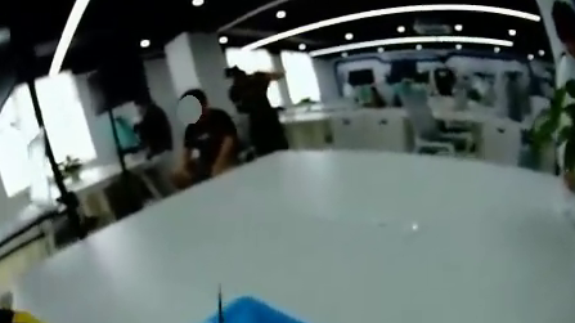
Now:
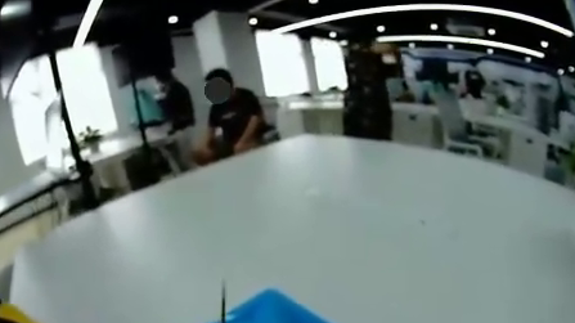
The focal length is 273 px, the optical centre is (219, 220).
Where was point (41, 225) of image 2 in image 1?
[31, 256]
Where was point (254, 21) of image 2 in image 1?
[224, 39]
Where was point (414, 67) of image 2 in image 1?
[384, 71]
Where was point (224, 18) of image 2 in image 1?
[194, 39]
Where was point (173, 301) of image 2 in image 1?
[165, 313]
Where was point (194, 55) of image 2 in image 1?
[167, 78]
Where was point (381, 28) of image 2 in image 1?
[349, 36]
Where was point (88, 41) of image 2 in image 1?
[63, 69]
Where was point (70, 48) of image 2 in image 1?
[46, 76]
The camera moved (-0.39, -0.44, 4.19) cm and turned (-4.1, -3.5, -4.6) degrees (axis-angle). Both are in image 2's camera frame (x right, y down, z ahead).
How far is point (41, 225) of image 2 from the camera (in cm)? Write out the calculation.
In image 1: (31, 256)
Lens distortion: too large to triangulate
Estimated depth ≈ 314.9 cm
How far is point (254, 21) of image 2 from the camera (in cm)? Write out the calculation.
In image 1: (224, 39)
Lens distortion: too large to triangulate
Estimated depth ≈ 394.7 cm
